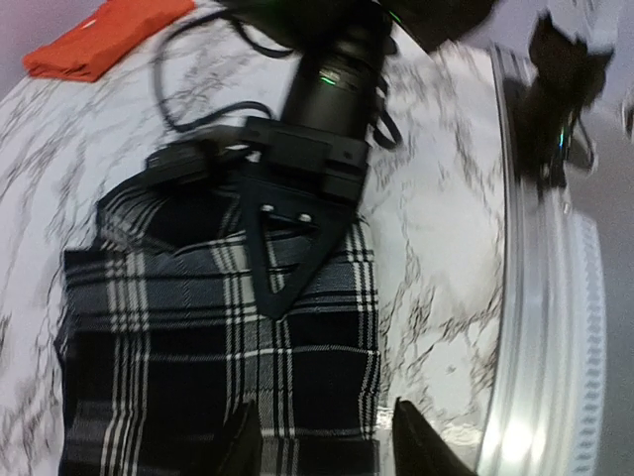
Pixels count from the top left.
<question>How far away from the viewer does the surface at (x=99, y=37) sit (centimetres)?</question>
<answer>The camera is 34.7 cm from the surface at (x=99, y=37).</answer>
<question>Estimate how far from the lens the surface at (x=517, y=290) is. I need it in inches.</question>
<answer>9.6 in, roughly.</answer>
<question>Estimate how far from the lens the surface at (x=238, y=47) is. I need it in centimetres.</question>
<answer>Roughly 36.6 cm.</answer>
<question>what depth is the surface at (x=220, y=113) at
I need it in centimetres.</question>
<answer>The depth is 30.5 cm.</answer>
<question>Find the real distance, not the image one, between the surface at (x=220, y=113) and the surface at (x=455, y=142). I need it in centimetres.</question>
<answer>My estimate is 23.8 cm.</answer>
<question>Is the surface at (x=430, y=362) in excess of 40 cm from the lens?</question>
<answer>no</answer>
